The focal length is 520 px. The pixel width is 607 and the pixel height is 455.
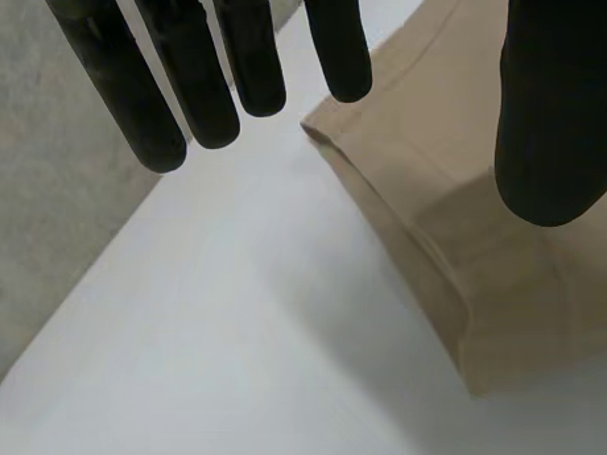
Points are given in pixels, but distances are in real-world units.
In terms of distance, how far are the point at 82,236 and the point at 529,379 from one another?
48.7cm

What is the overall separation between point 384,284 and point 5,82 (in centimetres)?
42.0

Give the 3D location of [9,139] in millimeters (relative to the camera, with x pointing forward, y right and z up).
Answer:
(492, -277, 84)

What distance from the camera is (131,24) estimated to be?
505mm

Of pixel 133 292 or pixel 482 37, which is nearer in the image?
pixel 482 37

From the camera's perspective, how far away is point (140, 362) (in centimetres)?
35.9

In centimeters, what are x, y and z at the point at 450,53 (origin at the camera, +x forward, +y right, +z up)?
(30.8, 9.0, 10.6)

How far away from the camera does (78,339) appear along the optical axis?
0.46 m

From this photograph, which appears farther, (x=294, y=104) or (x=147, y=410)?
(x=294, y=104)

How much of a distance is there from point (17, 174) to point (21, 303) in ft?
0.45

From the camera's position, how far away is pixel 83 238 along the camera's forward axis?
21.69 inches

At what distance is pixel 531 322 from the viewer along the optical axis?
0.18 meters

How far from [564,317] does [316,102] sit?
0.868 ft

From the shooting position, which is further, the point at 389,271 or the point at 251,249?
the point at 251,249

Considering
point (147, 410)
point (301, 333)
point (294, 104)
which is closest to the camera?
point (301, 333)

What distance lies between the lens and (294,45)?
0.50 m

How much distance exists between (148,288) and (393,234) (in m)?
0.24

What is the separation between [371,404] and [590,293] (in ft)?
0.30

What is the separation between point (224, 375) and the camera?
0.939ft

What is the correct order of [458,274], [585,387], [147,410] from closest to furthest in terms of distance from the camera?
[585,387], [458,274], [147,410]

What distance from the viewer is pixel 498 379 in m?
0.18

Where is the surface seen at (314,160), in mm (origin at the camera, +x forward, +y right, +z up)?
(347, 8, 45)

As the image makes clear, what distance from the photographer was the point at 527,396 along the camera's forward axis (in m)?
0.17
